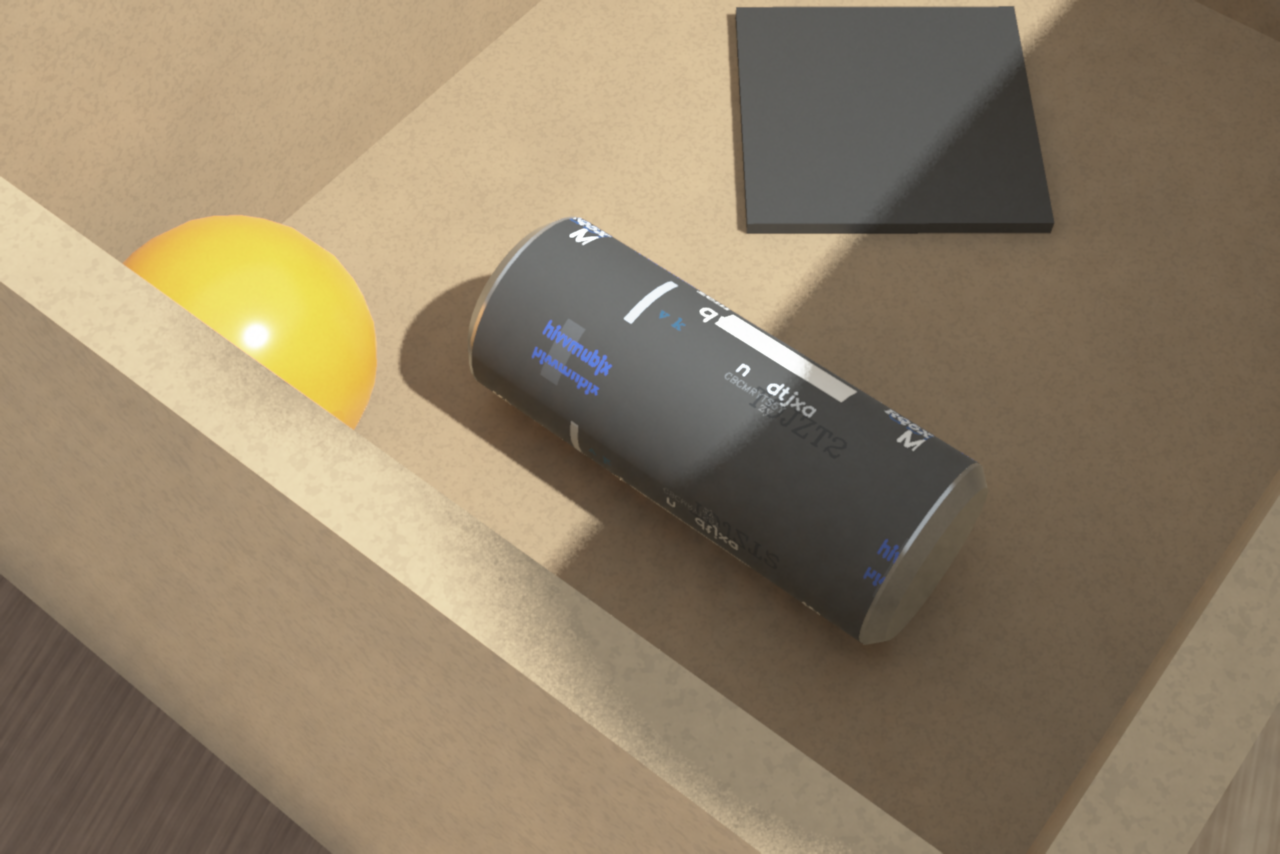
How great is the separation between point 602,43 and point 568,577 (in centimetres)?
19.6

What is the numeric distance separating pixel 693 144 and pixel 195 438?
0.329m

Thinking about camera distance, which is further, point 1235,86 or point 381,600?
point 1235,86

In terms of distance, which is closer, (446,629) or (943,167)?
(446,629)

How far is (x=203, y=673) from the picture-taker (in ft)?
1.029

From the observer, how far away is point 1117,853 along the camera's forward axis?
6.26 inches

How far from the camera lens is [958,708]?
398 mm

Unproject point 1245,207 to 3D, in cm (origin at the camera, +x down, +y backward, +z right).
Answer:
(-6.7, -48.5, 18.6)

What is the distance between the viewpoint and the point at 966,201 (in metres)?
0.479

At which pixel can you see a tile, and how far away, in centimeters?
(888,122), 49.7 centimeters

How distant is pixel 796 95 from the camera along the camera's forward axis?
1.649 feet

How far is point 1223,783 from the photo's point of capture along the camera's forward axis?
163 millimetres

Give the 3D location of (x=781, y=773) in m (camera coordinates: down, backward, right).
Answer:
(0.036, -0.163, 0.015)

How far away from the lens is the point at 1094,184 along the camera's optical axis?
1.606ft

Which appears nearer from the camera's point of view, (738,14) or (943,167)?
(943,167)

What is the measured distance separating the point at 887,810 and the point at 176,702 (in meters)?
0.172

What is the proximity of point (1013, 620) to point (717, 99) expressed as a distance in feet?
0.647

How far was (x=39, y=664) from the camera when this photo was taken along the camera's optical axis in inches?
16.02
